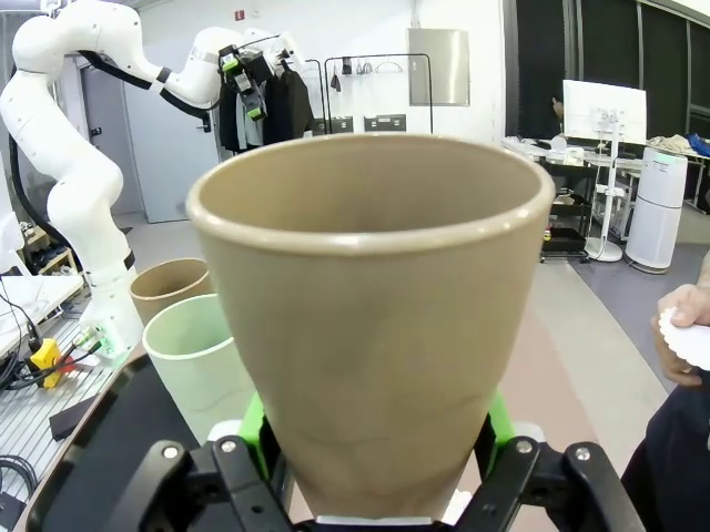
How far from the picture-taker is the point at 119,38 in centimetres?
58.4

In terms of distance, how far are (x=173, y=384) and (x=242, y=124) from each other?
3867mm

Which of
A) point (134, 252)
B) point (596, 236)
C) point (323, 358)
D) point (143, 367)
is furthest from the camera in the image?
point (134, 252)

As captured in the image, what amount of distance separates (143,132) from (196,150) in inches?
27.41

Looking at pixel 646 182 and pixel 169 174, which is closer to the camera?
pixel 646 182

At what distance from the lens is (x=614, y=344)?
5.719 feet

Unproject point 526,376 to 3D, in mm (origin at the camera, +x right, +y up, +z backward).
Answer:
(201, -118, -430)

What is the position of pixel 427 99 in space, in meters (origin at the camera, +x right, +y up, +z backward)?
(0.728, 1.811, -3.725)

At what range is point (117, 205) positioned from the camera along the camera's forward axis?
4530mm

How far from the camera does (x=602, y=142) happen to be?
8.847 ft

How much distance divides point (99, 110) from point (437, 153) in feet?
18.173

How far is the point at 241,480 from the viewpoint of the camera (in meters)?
0.084

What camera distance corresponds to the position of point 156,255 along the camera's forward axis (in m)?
3.263

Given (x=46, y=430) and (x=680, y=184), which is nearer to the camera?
(x=46, y=430)

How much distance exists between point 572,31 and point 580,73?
1.649ft

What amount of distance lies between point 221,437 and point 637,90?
10.693ft

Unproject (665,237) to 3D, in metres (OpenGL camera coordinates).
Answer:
(2.207, 0.280, -2.215)

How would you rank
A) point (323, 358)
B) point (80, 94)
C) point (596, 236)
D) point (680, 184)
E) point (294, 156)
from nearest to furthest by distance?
point (323, 358) < point (294, 156) < point (680, 184) < point (596, 236) < point (80, 94)

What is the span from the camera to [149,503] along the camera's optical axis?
0.071 meters

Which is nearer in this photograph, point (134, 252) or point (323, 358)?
point (323, 358)

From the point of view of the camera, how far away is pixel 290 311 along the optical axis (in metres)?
0.061

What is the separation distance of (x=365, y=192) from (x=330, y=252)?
0.063 metres

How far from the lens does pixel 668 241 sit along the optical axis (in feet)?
7.289
